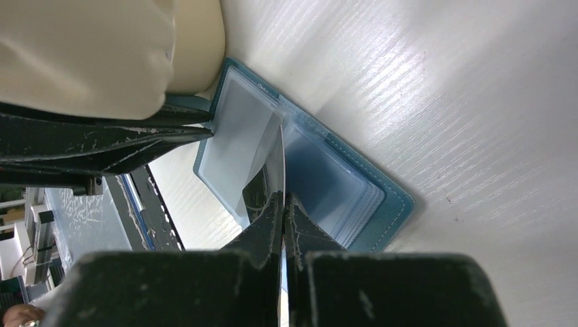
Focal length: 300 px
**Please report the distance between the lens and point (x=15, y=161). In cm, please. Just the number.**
14.7

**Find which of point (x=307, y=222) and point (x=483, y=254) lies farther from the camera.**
point (x=483, y=254)

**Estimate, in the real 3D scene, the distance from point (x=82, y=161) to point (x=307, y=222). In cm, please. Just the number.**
15.9

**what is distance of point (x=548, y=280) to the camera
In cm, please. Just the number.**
11.0

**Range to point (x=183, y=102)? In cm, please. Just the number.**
21.6

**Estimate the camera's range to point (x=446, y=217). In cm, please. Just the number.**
13.0

